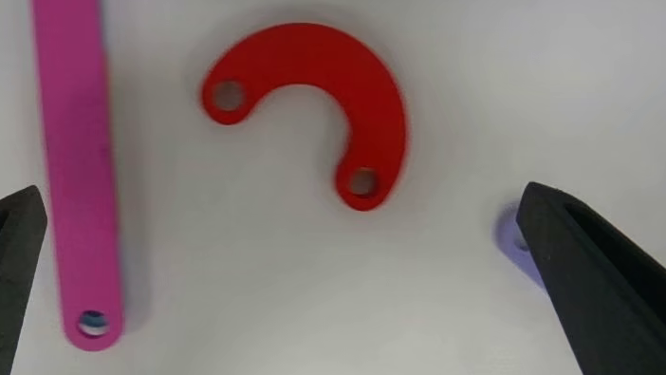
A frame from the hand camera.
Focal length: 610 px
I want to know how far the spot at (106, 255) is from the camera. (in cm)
approximately 18.2 cm

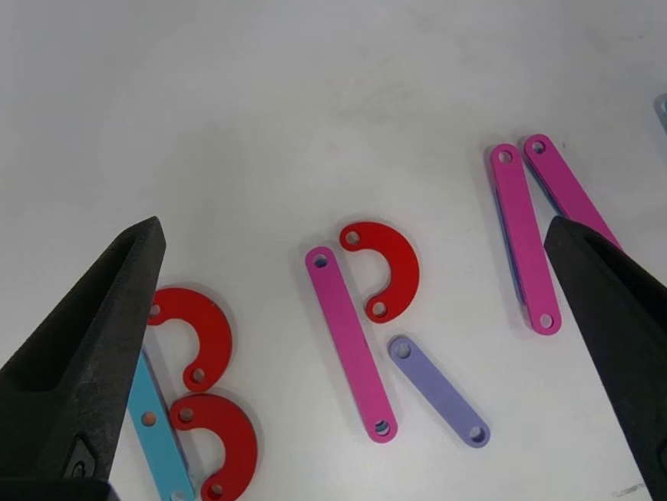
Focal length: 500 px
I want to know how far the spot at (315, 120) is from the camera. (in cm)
approximately 34.6 cm

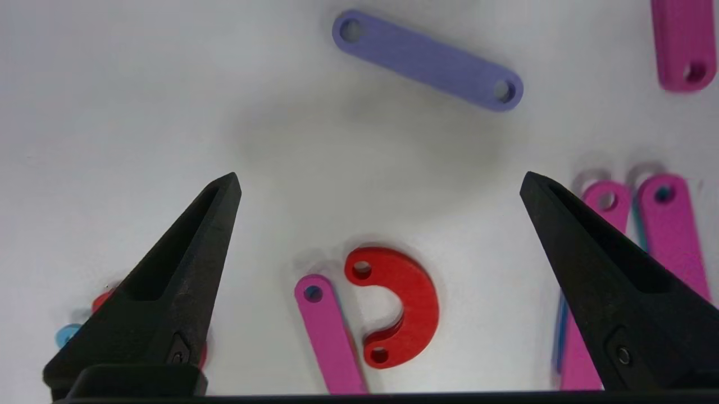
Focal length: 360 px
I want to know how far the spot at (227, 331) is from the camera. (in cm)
approximately 20.3 cm

